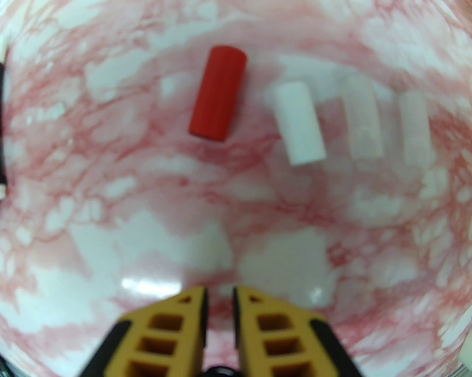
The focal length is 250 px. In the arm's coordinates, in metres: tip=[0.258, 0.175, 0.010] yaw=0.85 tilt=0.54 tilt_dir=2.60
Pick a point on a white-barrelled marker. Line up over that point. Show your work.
White-barrelled marker: at (294, 108)
Spot straight below the gripper: (229, 287)
Offset right in the picture ≈ 0.026 m
Offset up in the picture ≈ 0.075 m
Picture right, in the arm's axes = (cos(yaw), sin(yaw)) = (cos(0.85), sin(0.85)) = (0.660, 0.751)
Picture up, in the arm's axes = (-sin(yaw), cos(yaw)) = (-0.751, 0.660)
Move = offset right * picture right + offset up * picture up = 0.026 * (0.660, 0.751) + 0.075 * (-0.751, 0.660) = (-0.039, 0.069) m
New position = tip + move = (0.258, 0.175) + (-0.039, 0.069) = (0.219, 0.244) m
Length of the move = sqrt((-0.039)^2 + 0.069^2) = 0.079 m
Lined up before the move (within 0.02 m)? 0.079 >= 0.02, so no
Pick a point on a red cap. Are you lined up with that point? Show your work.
Red cap: at (214, 110)
Spot straight below the gripper: (229, 287)
Offset right in the picture ≈ -0.004 m
Offset up in the picture ≈ 0.074 m
Picture right, in the arm's axes = (cos(yaw), sin(yaw)) = (cos(0.85), sin(0.85)) = (0.660, 0.751)
Picture up, in the arm's axes = (-sin(yaw), cos(yaw)) = (-0.751, 0.660)
Move = offset right * picture right + offset up * picture up = -0.004 * (0.660, 0.751) + 0.074 * (-0.751, 0.660) = (-0.058, 0.046) m
New position = tip + move = (0.258, 0.175) + (-0.058, 0.046) = (0.200, 0.221) m
Length of the move = sqrt((-0.058)^2 + 0.046^2) = 0.074 m
Lined up (within 0.02 m)? 0.074 >= 0.02, so no
